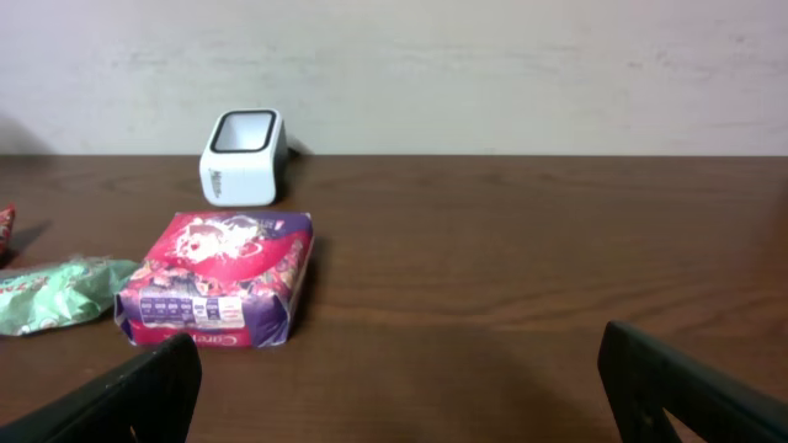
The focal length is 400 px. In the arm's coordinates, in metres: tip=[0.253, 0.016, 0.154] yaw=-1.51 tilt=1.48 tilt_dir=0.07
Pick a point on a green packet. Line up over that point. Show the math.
Green packet: at (56, 295)
Going straight down, the gripper lands: below the image
Gap right in the image ≈ -0.264 m
Gap up in the image ≈ 0.167 m
Image right, in the arm's axes = (cos(yaw), sin(yaw)) = (cos(-1.51), sin(-1.51)) = (0.061, -0.998)
Image up, in the arm's axes = (-sin(yaw), cos(yaw)) = (0.998, 0.061)
Move = gap right * image right + gap up * image up = -0.264 * (0.061, -0.998) + 0.167 * (0.998, 0.061) = (0.151, 0.274) m
Target = tip + move = (0.253, 0.016) + (0.151, 0.274) = (0.404, 0.290) m
Length of the move = sqrt(0.151^2 + 0.274^2) = 0.313 m
Lined up already (within 0.02 m)? 0.313 >= 0.02, so no
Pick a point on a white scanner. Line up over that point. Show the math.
White scanner: at (244, 154)
Going straight down, the gripper lands: below the image
Gap right in the image ≈ -0.175 m
Gap up in the image ≈ 0.368 m
Image right, in the arm's axes = (cos(yaw), sin(yaw)) = (cos(-1.51), sin(-1.51)) = (0.061, -0.998)
Image up, in the arm's axes = (-sin(yaw), cos(yaw)) = (0.998, 0.061)
Move = gap right * image right + gap up * image up = -0.175 * (0.061, -0.998) + 0.368 * (0.998, 0.061) = (0.357, 0.197) m
Target = tip + move = (0.253, 0.016) + (0.357, 0.197) = (0.610, 0.213) m
Length of the move = sqrt(0.357^2 + 0.197^2) = 0.408 m
Lined up already (within 0.02 m)? 0.408 >= 0.02, so no
